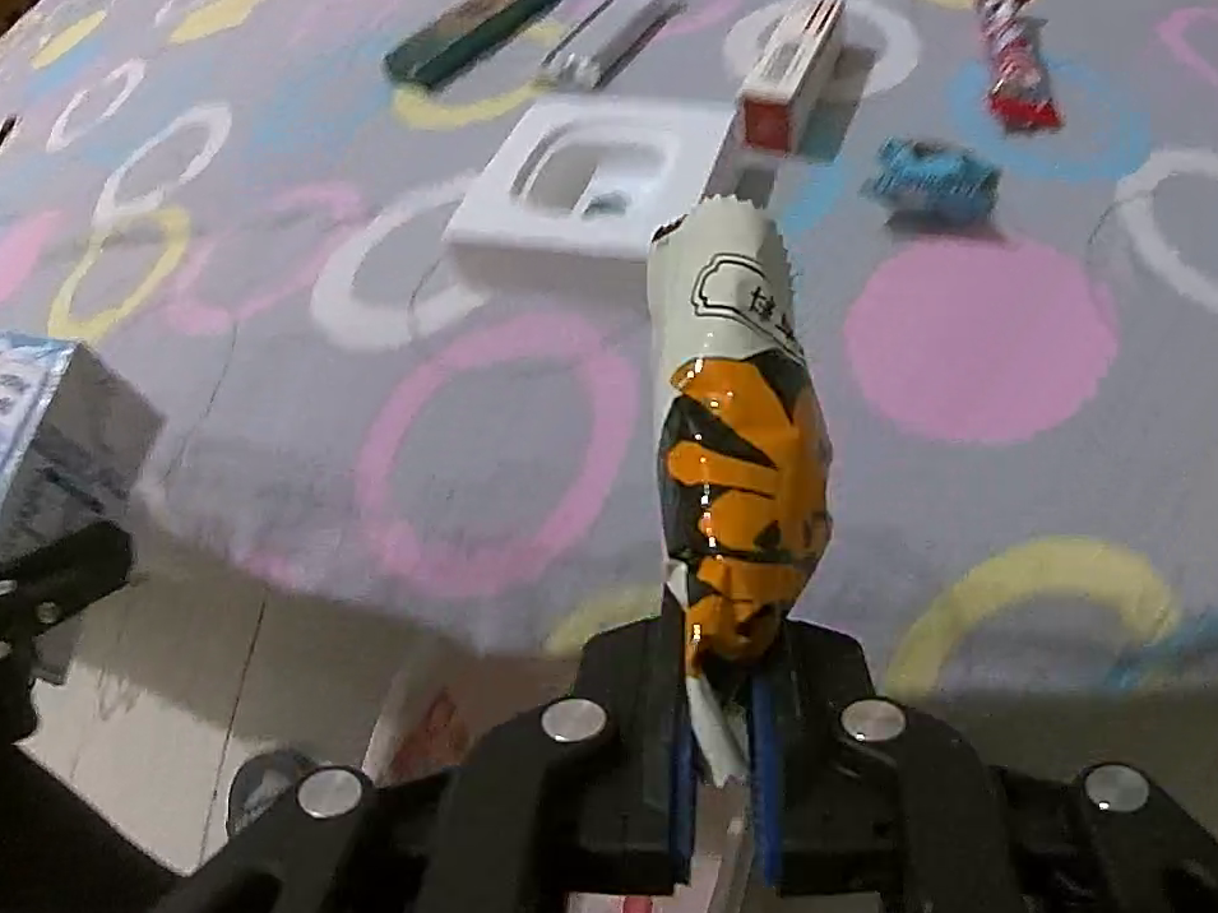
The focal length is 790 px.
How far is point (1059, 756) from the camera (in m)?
0.57
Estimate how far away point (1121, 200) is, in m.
0.31
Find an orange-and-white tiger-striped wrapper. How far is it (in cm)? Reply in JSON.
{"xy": [742, 455], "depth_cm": 8.8}
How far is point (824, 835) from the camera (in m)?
0.06
